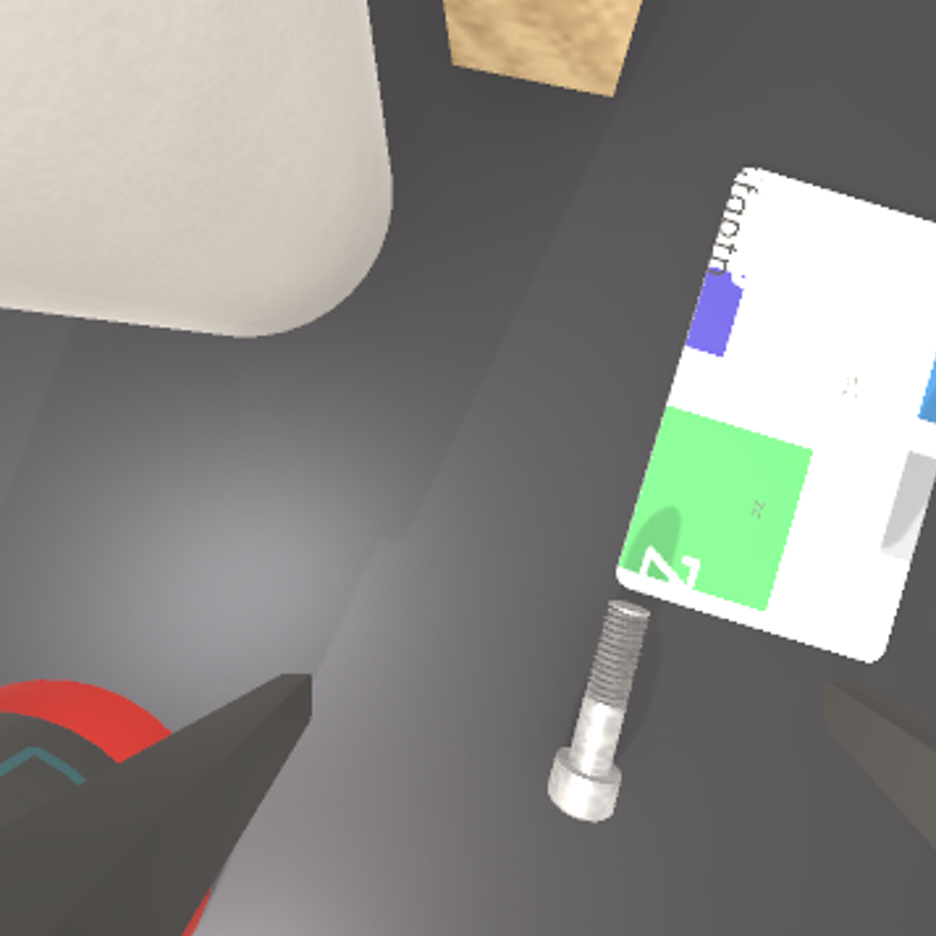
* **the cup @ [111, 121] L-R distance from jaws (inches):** left by 1.4
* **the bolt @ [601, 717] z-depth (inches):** 4.5
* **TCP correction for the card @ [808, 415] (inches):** right by 1.9, up by 1.9
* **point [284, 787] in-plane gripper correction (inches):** left by 2.1, down by 0.9
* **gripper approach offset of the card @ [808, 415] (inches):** 0.6
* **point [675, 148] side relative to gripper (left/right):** right
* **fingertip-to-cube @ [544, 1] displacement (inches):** left by 0.2, up by 4.5, back by 0.2
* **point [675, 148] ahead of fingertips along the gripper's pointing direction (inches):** 0.7
